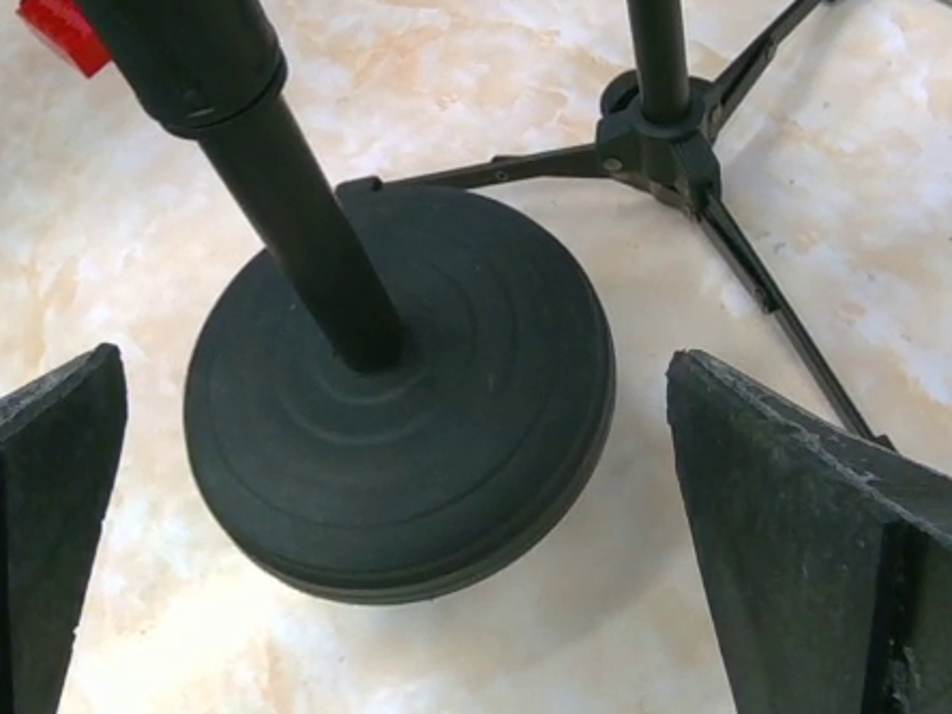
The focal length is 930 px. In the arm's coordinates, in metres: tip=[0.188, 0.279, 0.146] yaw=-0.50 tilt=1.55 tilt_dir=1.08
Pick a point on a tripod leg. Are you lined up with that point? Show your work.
Tripod leg: at (719, 226)
Where the gripper would land if lowered vertically: (482, 519)
Gap right in the picture ≈ 0.066 m
Gap up in the picture ≈ 0.100 m
Picture right, in the arm's axes = (cos(yaw), sin(yaw)) = (cos(-0.50), sin(-0.50)) = (0.878, -0.479)
Picture up, in the arm's axes = (-sin(yaw), cos(yaw)) = (0.479, 0.878)
Move = gap right · picture right + gap up · picture up = 0.066 · (0.878, -0.479) + 0.100 · (0.479, 0.878) = (0.106, 0.056) m
Goal = tip + move = (0.188, 0.279) + (0.106, 0.056) = (0.294, 0.335) m
Distance to move = √(0.106² + 0.056²) = 0.120 m
Lined up (within 0.02 m)? 0.120 ≥ 0.02, so no
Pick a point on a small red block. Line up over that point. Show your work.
Small red block: at (50, 28)
Where the gripper would land if lowered vertically: (482, 519)
Gap right in the picture ≈ -0.217 m
Gap up in the picture ≈ 0.294 m
Picture right, in the arm's axes = (cos(yaw), sin(yaw)) = (cos(-0.50), sin(-0.50)) = (0.878, -0.479)
Picture up, in the arm's axes = (-sin(yaw), cos(yaw)) = (0.479, 0.878)
Move = gap right · picture right + gap up · picture up = -0.217 · (0.878, -0.479) + 0.294 · (0.479, 0.878) = (-0.050, 0.362) m
Goal = tip + move = (0.188, 0.279) + (-0.050, 0.362) = (0.138, 0.641) m
Distance to move = √((-0.050)² + 0.362²) = 0.365 m
Lined up to begin with (within 0.02 m)? 0.365 ≥ 0.02, so no
